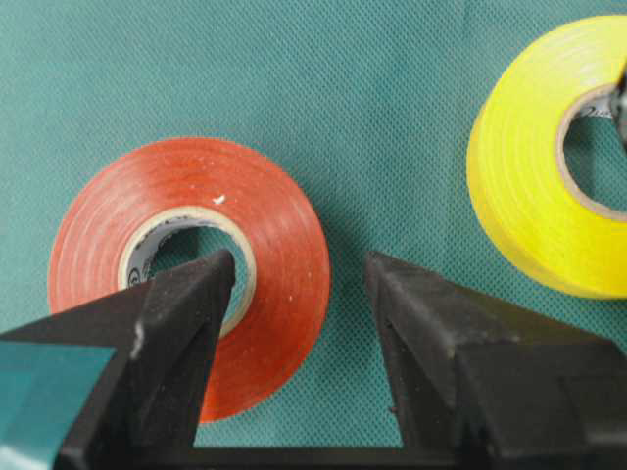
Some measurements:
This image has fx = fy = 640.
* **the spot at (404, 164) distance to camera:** 18.3 cm
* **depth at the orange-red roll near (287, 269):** 16.2 cm
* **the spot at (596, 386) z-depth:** 8.0 cm
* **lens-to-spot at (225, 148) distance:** 16.7 cm
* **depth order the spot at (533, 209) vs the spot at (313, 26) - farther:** the spot at (313, 26)
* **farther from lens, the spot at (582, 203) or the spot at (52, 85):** the spot at (52, 85)
